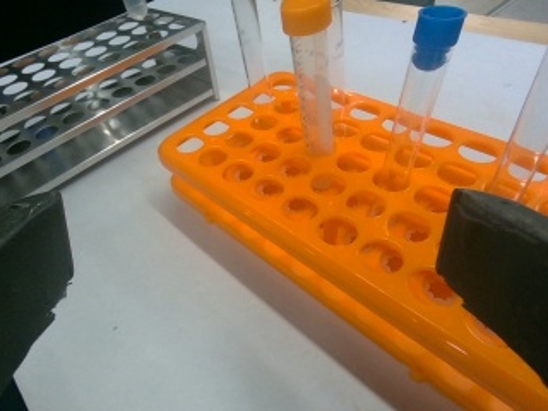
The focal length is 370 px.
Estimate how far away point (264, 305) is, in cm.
20.3
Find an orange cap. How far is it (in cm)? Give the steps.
Location: (309, 21)
Opposite edges: (281, 17), (331, 17)
Size in the image = 331 - 281 = 50 px
Real size ≈ 2.0 cm
Depth = focal length * real size / size in the image = 370 * 2.0 / 50 = 14.8 cm
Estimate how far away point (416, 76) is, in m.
0.15
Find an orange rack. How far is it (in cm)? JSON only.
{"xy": [346, 235], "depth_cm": 17.6}
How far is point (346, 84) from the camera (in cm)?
35.0
